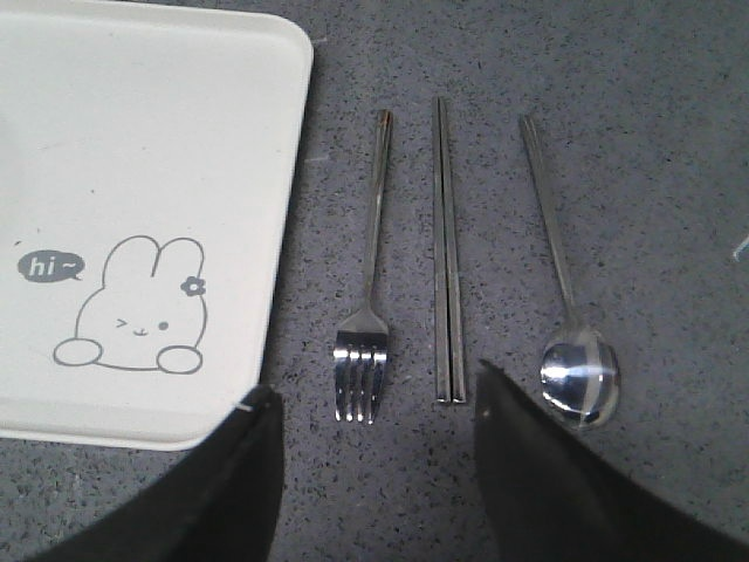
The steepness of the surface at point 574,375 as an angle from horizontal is 6°.
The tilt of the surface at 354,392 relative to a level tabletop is 21°.
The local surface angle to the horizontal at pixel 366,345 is 6°.
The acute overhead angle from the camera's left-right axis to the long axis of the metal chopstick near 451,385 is 88°.
